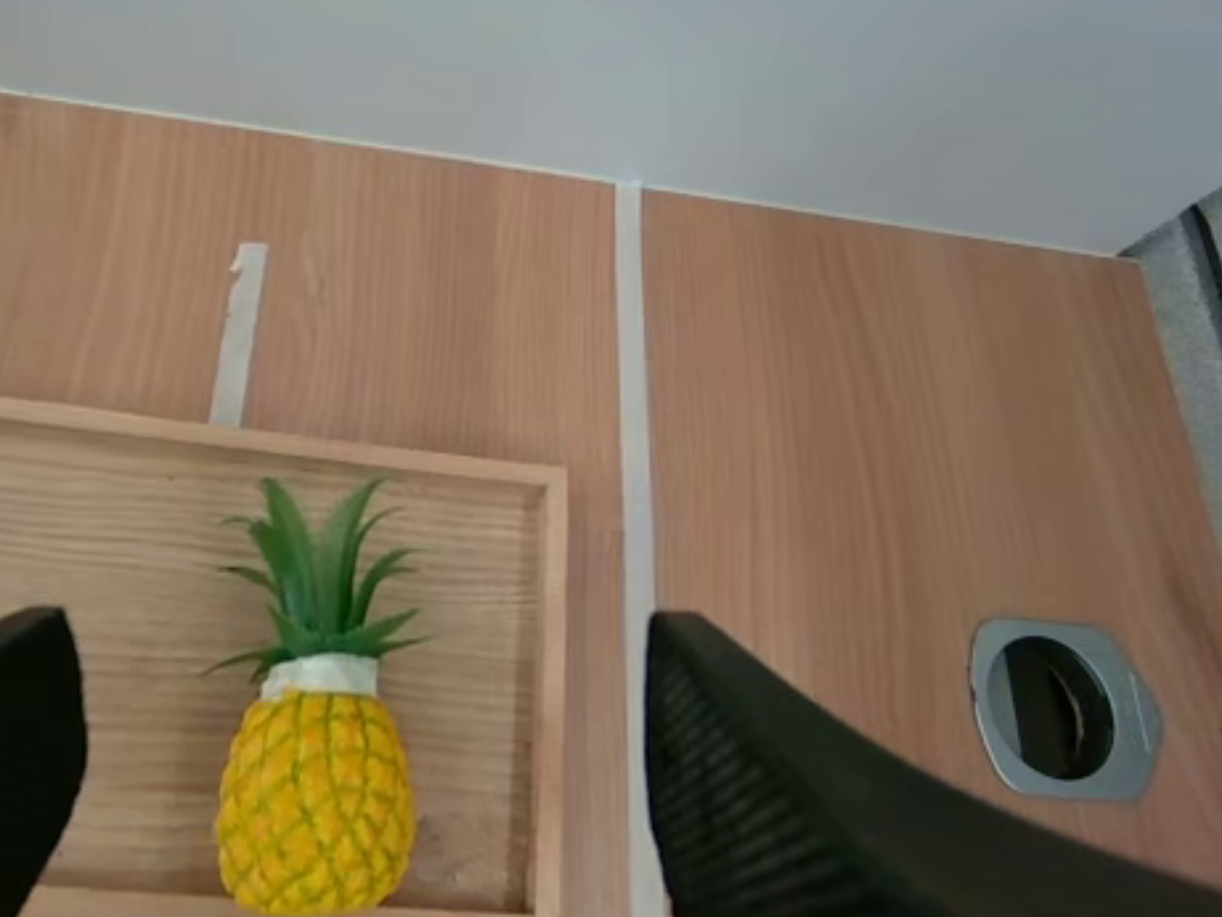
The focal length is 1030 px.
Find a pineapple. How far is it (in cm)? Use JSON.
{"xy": [316, 799], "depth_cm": 28.4}
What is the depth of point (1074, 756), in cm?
39.9
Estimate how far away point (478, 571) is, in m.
0.378
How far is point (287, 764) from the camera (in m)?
0.288
